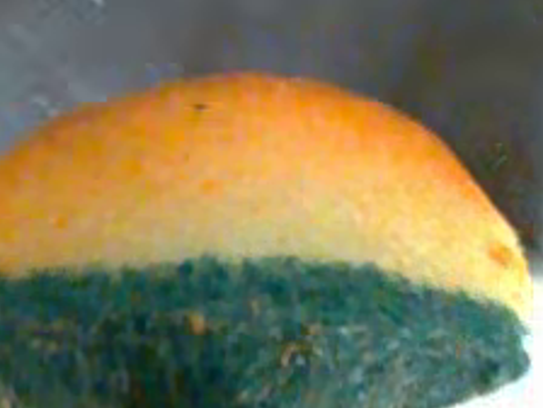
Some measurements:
Identify the one closer to the camera: the spot at (449, 47) or the spot at (275, 241).
=> spot at (275, 241)
Estimate depth: the spot at (505, 35). Report lengths in cm.
=> 17.1
Find the depth of the spot at (258, 341). Report lengths in cm.
=> 7.0
Of the spot at (3, 69) and the spot at (255, 353), which lies nearer to the camera?
=> spot at (255, 353)
How far is the spot at (333, 336) from me, looking through this camera? Report lengths in cm.
=> 7.3
Checking: how far is the spot at (255, 353) from the spot at (333, 336)? Report lengths in cm.
=> 0.8
In the actual world, the spot at (3, 69) is how far from the spot at (258, 341)? Report lengths in cm.
=> 10.1
